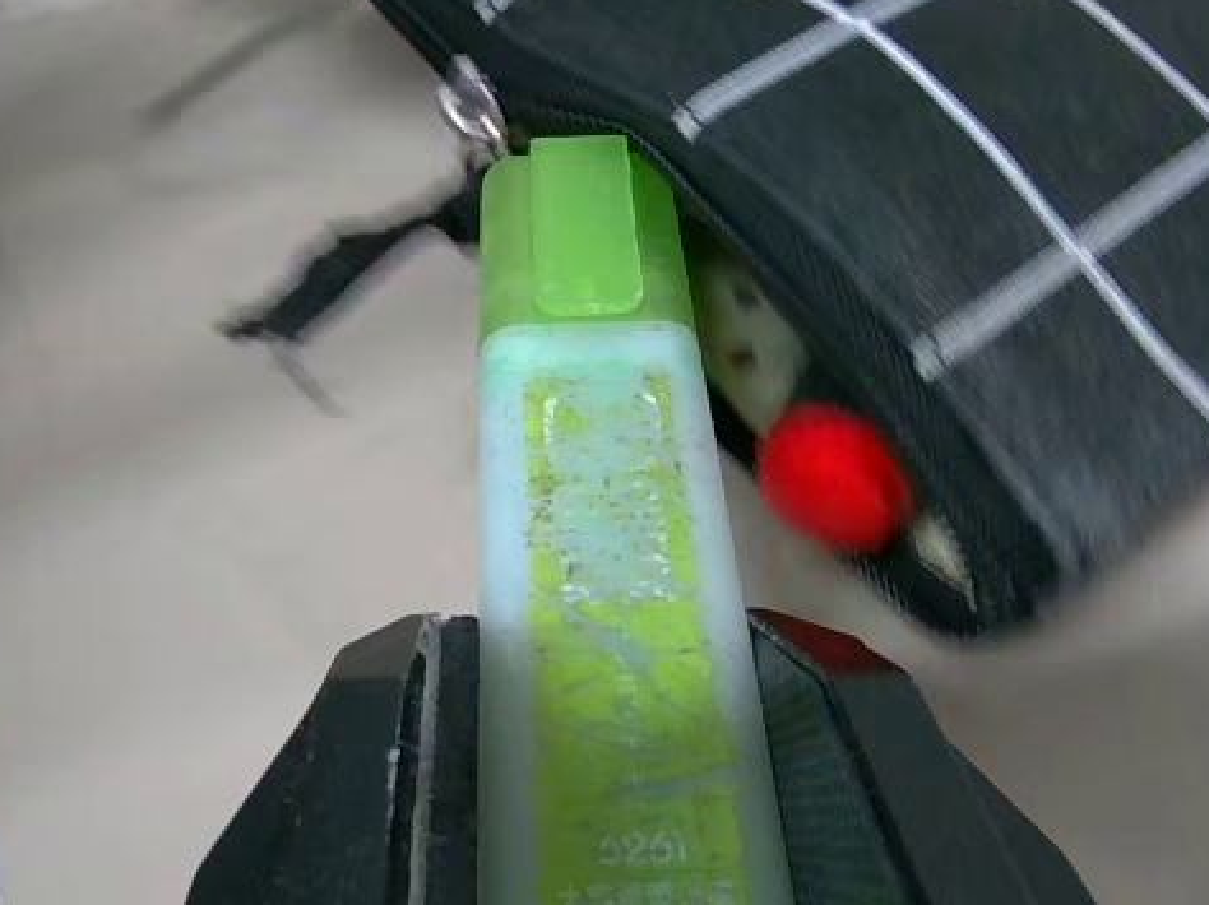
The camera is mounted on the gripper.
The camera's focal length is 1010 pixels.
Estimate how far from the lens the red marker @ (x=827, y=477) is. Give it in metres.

0.118 metres, roughly.

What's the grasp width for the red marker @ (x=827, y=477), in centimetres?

It's about 1.9 centimetres across.

